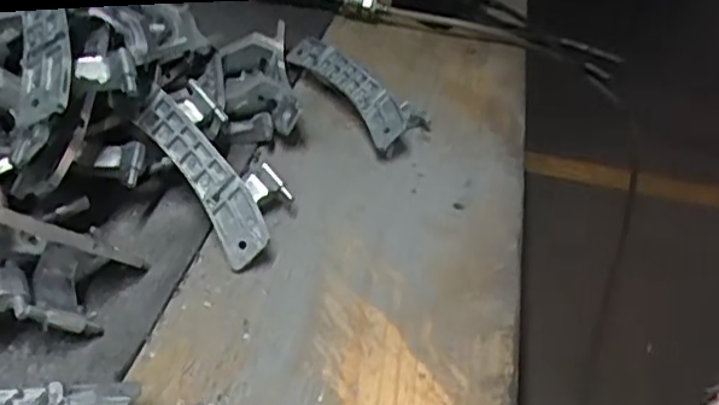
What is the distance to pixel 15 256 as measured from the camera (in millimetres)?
365

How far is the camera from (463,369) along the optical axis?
36.2 centimetres

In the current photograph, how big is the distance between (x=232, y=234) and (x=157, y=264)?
4.7cm

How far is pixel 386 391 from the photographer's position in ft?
1.143

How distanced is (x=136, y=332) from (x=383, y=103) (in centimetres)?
26.3

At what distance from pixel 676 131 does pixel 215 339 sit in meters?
0.465

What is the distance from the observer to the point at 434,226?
1.527 feet

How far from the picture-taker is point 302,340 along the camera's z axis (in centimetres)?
36.9

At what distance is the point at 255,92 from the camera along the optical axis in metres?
0.515

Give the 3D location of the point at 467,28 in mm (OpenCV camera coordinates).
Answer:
(115, -186, 721)

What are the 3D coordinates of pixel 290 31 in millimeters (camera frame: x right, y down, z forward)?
(-63, -155, 616)

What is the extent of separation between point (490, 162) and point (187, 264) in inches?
9.60

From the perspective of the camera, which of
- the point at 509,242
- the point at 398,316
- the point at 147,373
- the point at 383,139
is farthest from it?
the point at 383,139

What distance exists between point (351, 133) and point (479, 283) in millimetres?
180

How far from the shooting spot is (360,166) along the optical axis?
0.511m

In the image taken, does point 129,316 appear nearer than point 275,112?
Yes

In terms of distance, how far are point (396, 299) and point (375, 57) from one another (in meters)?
0.405

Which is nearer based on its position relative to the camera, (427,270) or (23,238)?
(23,238)

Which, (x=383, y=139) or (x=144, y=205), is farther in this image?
(x=383, y=139)

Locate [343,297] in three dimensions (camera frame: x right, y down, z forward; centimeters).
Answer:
(-1.0, 5.6, 39.8)

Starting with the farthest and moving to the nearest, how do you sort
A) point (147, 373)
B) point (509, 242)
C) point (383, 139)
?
point (383, 139), point (509, 242), point (147, 373)

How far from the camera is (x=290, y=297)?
1.299 feet

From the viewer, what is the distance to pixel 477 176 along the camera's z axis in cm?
50.6
